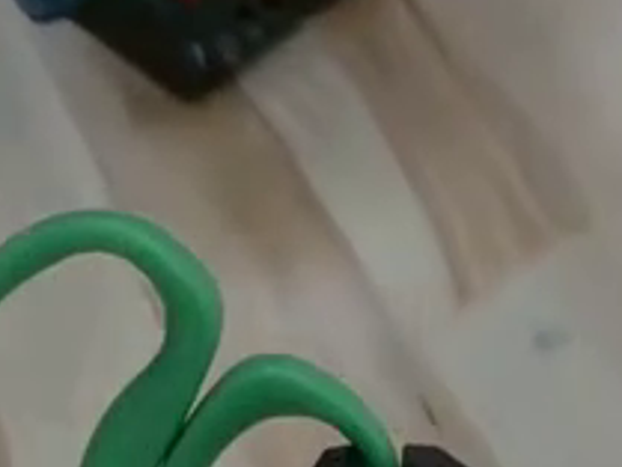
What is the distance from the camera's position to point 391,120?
215 millimetres

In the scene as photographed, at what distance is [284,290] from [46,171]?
8.3 centimetres

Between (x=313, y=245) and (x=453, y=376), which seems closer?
(x=453, y=376)

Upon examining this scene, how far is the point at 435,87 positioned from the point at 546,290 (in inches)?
2.22

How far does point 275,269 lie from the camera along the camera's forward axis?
0.677 ft

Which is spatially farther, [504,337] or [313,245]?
[313,245]

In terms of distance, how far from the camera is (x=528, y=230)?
187 millimetres

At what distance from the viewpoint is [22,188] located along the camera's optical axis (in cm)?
25.2

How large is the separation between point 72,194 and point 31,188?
14mm

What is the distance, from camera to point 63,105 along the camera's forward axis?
262mm

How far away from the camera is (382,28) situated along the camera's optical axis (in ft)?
0.75

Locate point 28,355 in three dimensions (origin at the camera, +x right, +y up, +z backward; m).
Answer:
(-0.065, -0.028, -0.222)

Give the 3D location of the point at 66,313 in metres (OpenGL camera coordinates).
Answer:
(-0.056, -0.019, -0.224)

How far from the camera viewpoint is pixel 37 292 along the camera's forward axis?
230mm

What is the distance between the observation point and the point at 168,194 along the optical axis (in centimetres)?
23.0

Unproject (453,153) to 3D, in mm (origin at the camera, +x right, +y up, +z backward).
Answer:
(29, 16, -204)

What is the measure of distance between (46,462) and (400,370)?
0.08 meters

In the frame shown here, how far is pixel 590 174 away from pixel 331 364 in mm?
62

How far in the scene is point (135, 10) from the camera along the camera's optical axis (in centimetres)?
20.6

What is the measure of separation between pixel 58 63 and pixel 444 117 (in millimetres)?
117
